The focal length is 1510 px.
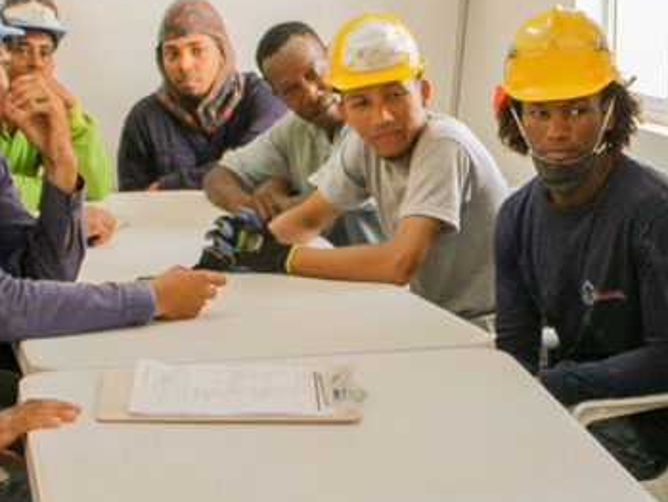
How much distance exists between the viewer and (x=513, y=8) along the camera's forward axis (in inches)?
231

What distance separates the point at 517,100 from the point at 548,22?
0.58ft

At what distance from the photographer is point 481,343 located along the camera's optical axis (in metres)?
2.86

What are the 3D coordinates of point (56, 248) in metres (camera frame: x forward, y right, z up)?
(3.42, -0.61, 0.01)

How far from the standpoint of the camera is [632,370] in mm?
2856

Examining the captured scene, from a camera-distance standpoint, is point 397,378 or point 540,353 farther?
point 540,353

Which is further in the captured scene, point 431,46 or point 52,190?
point 431,46

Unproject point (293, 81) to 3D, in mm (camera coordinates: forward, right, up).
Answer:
(4490, -114, 499)

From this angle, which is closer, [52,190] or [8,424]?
[8,424]

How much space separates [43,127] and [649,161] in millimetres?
1895

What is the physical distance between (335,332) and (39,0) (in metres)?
2.77

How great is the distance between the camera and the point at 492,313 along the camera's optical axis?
12.3ft

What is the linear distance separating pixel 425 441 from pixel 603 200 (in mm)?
943

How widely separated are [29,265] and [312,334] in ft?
2.77

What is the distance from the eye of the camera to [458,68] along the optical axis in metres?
6.45

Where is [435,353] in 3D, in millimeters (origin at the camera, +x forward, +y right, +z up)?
(2758, 187, -188)

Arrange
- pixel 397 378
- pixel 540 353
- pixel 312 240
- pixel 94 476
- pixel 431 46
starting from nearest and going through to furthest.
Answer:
pixel 94 476 < pixel 397 378 < pixel 540 353 < pixel 312 240 < pixel 431 46

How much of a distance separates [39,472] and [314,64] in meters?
2.52

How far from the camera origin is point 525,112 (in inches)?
118

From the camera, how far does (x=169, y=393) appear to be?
2462mm

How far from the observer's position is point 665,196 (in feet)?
9.60

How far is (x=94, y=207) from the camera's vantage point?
4.21 meters

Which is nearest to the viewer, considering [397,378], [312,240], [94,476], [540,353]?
[94,476]
